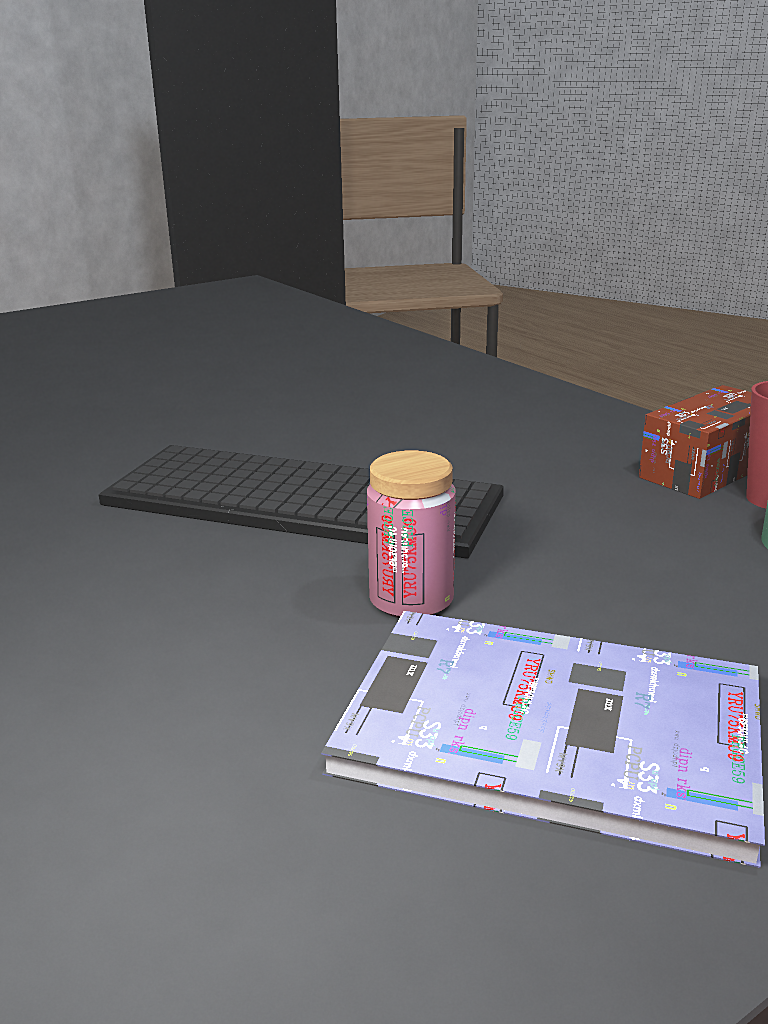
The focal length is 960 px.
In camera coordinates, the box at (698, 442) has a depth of 0.886 m.
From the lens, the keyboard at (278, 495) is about 0.885 m away.
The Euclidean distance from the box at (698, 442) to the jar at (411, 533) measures 0.347 m.
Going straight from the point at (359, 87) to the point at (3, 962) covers 3.657 m.
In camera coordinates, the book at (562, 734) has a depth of 0.572 m.
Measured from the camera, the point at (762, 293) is 3.902 m away.
